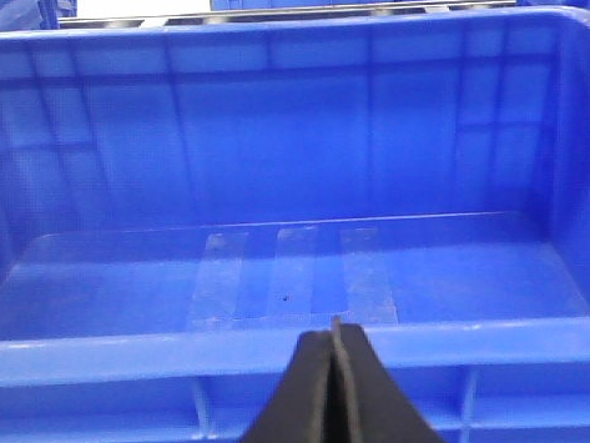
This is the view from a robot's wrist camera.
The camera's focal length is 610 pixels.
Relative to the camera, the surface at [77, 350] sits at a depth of 0.171 meters.
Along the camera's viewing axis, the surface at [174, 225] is 0.469 meters out.
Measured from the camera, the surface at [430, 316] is 0.372 meters away.
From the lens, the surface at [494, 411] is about 0.179 meters away.
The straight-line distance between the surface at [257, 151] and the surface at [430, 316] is 0.166 meters.
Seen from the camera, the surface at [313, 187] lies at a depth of 0.449 meters.
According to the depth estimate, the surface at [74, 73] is 0.412 meters from the camera.
